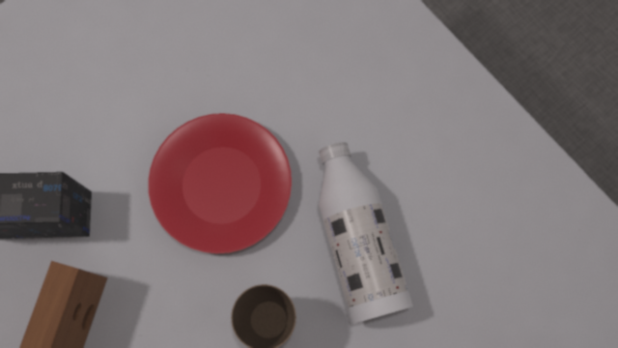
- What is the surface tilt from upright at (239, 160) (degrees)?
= 90
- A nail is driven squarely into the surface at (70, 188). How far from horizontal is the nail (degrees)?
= 0
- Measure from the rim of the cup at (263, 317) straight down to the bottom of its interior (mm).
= 84
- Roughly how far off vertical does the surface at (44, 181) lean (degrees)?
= 90
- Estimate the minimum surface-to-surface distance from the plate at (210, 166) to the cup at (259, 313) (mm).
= 49
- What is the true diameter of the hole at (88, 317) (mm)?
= 25
